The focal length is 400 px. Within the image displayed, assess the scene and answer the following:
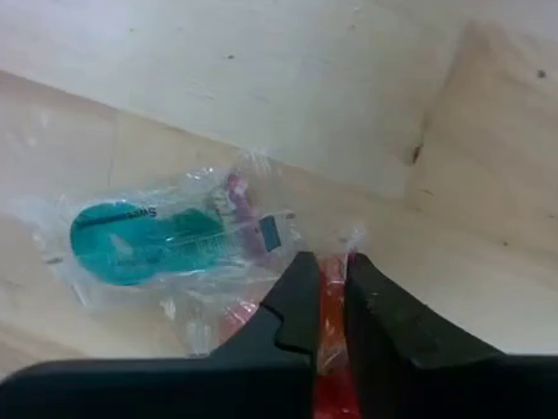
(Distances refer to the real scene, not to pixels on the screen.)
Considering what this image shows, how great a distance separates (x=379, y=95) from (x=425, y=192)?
24 mm

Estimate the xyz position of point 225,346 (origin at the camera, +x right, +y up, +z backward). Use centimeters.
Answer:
(-0.8, -2.1, -6.3)

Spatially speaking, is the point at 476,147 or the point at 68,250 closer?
the point at 476,147

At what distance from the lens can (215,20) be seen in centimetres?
9.4

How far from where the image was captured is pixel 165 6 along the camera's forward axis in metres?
0.096

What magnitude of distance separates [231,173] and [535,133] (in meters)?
0.070

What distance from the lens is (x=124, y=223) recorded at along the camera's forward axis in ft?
0.388

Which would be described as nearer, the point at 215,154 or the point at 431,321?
the point at 431,321

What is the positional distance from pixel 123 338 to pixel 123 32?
9.2 centimetres

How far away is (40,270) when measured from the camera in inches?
5.34

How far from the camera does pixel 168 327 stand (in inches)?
5.00

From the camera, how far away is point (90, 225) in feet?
0.403

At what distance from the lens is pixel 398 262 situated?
0.324 ft

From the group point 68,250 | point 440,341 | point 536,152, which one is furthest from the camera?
point 68,250

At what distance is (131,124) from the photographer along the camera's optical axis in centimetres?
10.9

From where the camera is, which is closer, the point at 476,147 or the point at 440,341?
the point at 440,341

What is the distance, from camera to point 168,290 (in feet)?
0.400

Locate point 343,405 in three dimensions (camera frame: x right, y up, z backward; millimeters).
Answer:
(18, -55, -112)

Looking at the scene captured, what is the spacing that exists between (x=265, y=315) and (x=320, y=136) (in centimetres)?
4.4

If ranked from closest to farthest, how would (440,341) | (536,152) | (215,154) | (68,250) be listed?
1. (440,341)
2. (536,152)
3. (215,154)
4. (68,250)

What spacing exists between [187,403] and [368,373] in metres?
0.050

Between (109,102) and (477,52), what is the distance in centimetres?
9.0

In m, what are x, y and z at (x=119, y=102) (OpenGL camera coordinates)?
(-0.041, 0.028, -0.108)
